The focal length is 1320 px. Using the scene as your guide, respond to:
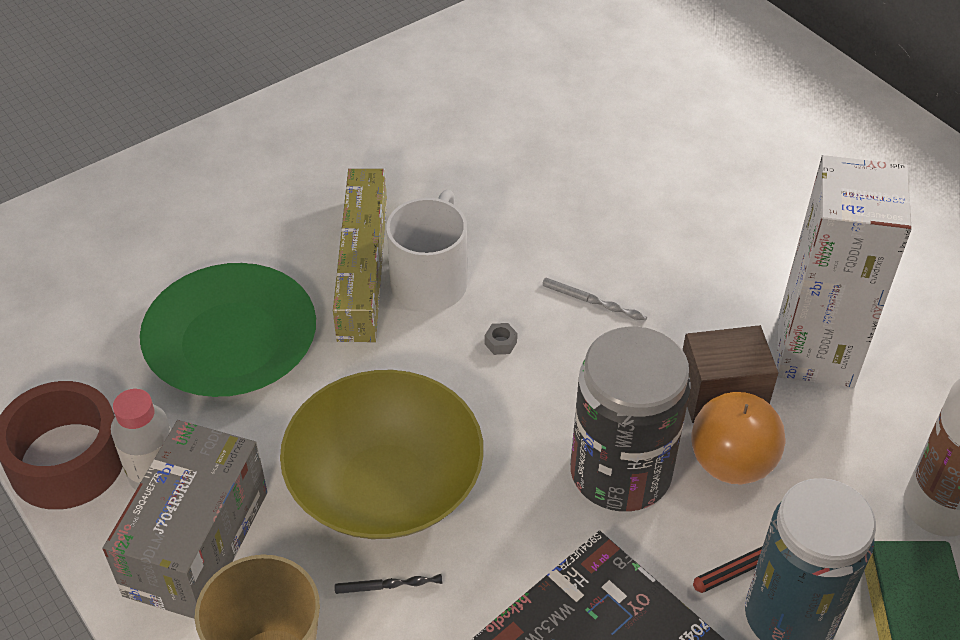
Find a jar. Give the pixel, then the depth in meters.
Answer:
(629, 418), 0.985 meters

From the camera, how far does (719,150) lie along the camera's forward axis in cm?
136.7

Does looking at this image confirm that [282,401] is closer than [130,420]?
No

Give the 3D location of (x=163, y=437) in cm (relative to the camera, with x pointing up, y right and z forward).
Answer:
(-9.4, -25.3, 105.4)

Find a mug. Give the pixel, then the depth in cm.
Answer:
[428,271], 118.0 cm

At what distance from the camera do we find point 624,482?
3.424 ft

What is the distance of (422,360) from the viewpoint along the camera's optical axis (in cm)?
118.5

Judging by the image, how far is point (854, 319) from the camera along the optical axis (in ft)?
3.610

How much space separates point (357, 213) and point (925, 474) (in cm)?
55.5

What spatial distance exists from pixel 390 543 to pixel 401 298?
256 millimetres

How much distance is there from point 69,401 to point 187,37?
173.3 centimetres

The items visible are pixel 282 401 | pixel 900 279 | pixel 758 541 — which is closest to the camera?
pixel 758 541

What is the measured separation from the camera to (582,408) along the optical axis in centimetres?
101.5

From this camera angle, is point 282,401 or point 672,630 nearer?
point 672,630

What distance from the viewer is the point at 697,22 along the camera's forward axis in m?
1.507

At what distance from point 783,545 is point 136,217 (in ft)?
2.357

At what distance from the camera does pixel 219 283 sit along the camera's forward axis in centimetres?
122.6

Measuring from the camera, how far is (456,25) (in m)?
1.502

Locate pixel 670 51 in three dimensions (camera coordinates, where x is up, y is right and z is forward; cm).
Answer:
(30.0, 21.3, 147.3)
